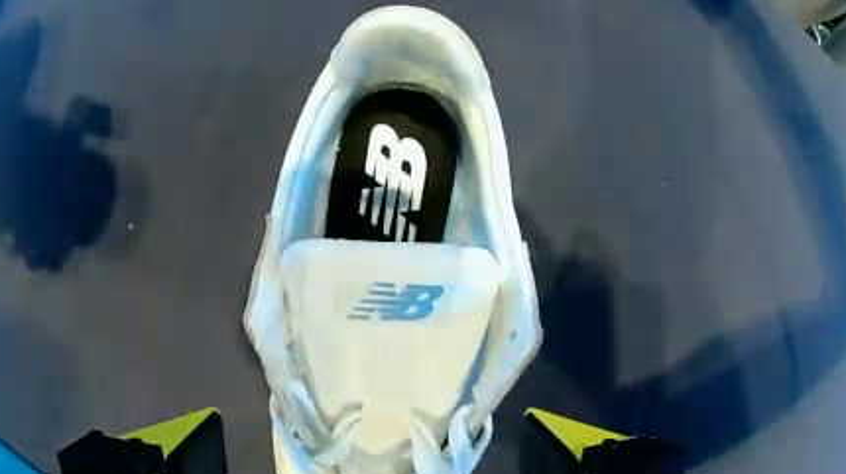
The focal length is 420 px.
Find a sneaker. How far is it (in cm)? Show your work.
Pixel: (388, 370)
Edges: (245, 327), (532, 268)
Size in the image = √((532 − 245)² + (327 − 268)²) = 293 px
Actual size ≈ 9.8 cm
Depth = focal length × actual size ÷ size in the image = 420 × 9.8 ÷ 293 = 14.0 cm
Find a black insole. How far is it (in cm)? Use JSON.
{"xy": [396, 181], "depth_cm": 19.3}
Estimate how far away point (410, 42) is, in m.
0.125
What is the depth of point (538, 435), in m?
0.094
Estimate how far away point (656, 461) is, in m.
0.069
